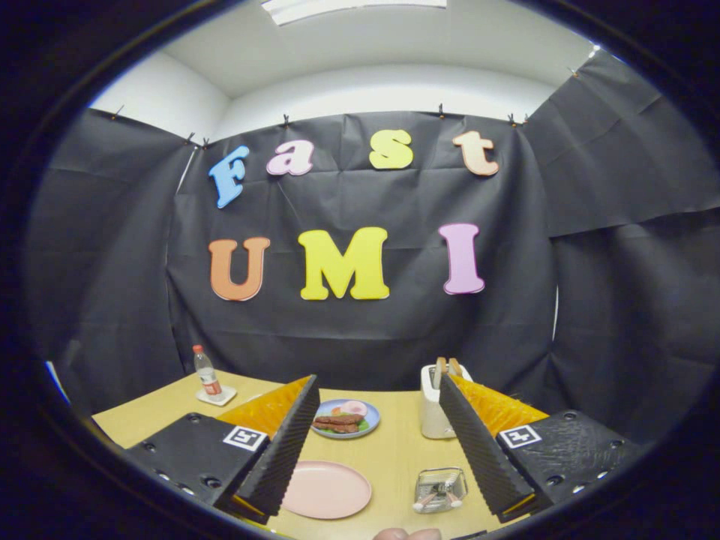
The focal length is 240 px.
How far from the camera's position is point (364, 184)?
3.240ft

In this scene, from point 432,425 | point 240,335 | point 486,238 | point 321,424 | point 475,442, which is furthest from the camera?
point 240,335

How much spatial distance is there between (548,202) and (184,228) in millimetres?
1769

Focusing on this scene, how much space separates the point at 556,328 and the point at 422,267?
0.616 m

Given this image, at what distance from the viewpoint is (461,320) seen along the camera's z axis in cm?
83.6

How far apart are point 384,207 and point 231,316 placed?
0.864 metres

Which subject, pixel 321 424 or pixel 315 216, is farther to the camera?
pixel 315 216

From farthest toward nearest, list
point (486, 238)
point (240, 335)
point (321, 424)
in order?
point (240, 335), point (486, 238), point (321, 424)

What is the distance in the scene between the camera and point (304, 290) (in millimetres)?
952

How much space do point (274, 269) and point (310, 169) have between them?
0.556m

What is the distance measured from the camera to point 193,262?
40.05 inches

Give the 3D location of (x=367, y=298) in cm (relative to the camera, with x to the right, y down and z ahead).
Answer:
(2.6, 12.2, 91.3)

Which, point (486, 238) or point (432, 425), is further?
point (486, 238)

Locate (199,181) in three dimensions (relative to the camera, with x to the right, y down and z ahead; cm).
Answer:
(-100.4, -61.4, 113.1)

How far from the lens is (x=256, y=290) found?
3.201ft

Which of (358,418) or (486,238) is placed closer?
(358,418)

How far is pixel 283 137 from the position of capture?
1116 millimetres

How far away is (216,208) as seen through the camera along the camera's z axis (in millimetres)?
1094

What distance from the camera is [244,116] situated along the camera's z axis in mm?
1275

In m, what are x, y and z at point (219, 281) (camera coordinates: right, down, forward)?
(-0.668, 0.058, 1.000)

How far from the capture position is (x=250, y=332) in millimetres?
935

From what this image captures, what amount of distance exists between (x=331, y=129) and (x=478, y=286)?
3.732 feet

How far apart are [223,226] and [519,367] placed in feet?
4.958
